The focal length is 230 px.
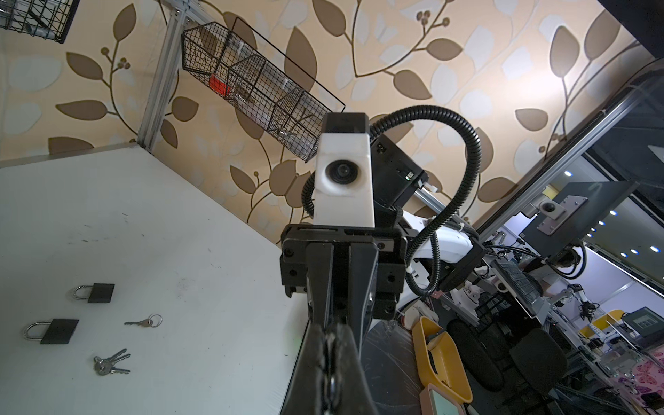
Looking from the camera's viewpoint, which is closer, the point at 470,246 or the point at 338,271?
the point at 338,271

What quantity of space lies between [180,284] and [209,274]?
64mm

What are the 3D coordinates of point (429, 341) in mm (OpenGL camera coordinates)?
(343, -438, -821)

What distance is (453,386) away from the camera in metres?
0.743

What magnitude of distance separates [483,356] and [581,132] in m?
1.067

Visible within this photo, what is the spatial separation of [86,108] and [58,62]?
0.113 meters

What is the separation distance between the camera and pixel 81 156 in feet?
1.897

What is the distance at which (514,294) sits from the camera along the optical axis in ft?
1.962

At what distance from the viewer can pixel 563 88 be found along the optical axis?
565 mm

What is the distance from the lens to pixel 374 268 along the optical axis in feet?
0.498

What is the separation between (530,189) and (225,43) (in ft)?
2.932

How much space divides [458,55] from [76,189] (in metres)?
0.937

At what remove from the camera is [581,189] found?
1.999 ft

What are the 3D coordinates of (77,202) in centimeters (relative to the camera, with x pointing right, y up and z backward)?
(-54.5, 1.1, -49.6)

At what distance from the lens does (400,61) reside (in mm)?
600

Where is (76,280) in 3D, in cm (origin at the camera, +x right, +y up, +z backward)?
(-44.3, -11.8, -40.1)

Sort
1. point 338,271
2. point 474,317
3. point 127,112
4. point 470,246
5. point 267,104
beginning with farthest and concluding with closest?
point 474,317, point 127,112, point 267,104, point 470,246, point 338,271

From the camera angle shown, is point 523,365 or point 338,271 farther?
point 523,365

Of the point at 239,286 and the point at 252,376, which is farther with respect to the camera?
the point at 239,286

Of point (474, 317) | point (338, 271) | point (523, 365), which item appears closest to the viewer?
point (338, 271)

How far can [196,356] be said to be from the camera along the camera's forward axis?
0.425m

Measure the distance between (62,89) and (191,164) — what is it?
33.0 centimetres

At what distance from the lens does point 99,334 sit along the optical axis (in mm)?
370
